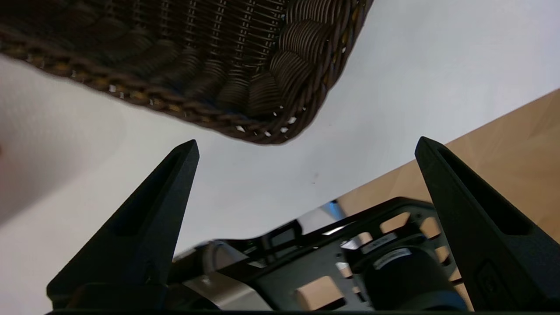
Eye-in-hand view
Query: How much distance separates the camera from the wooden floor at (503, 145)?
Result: 1188 mm
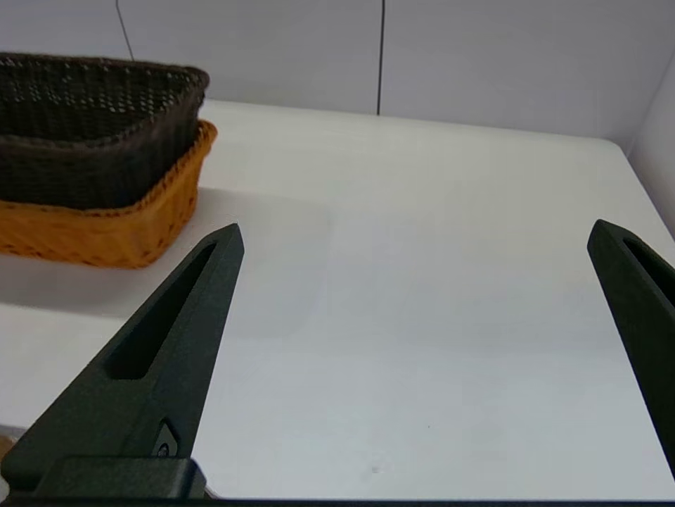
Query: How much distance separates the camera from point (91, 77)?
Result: 495 mm
